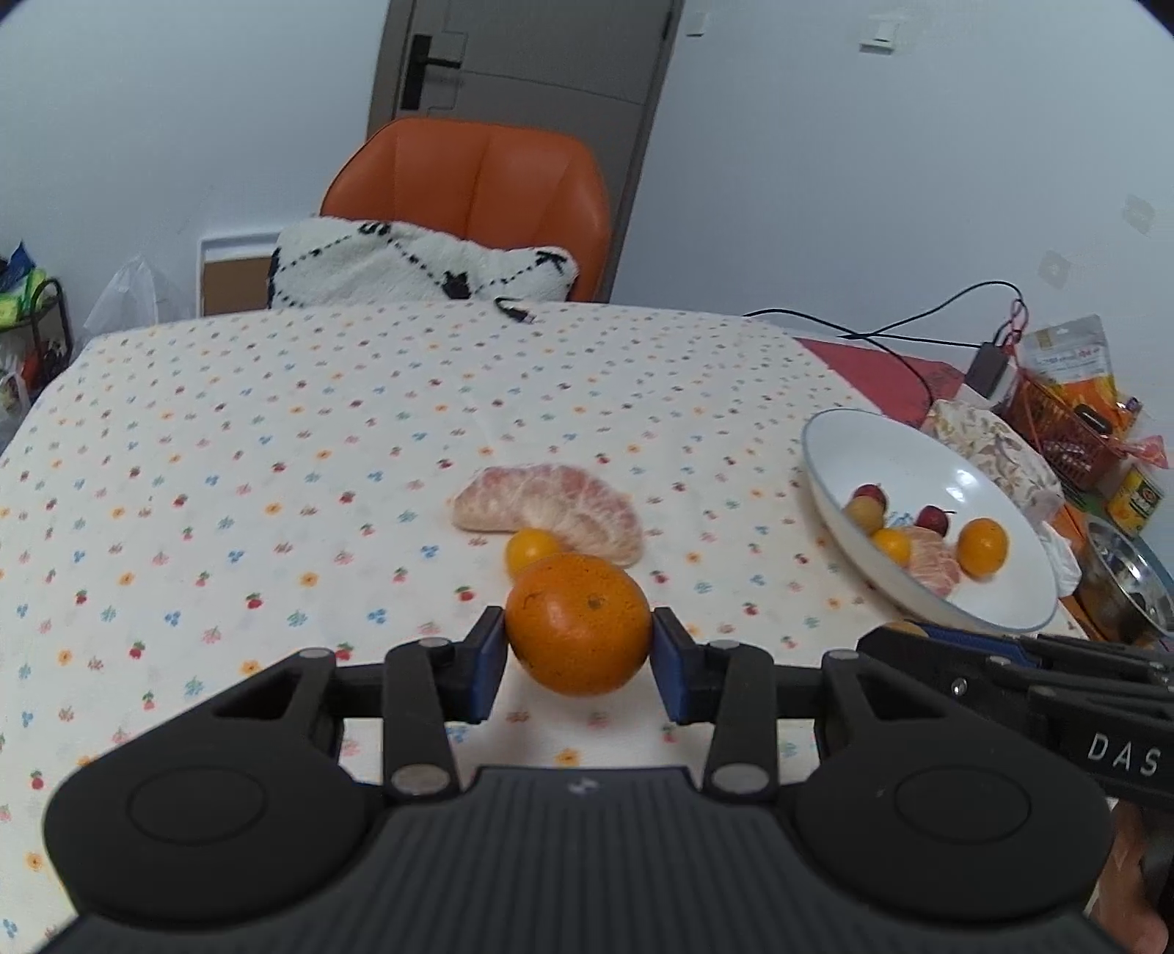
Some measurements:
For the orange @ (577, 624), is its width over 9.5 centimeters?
nope
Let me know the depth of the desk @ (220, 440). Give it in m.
0.255 meters
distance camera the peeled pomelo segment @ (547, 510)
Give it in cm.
24.9 centimeters
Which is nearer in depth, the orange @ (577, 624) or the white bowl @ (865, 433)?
the orange
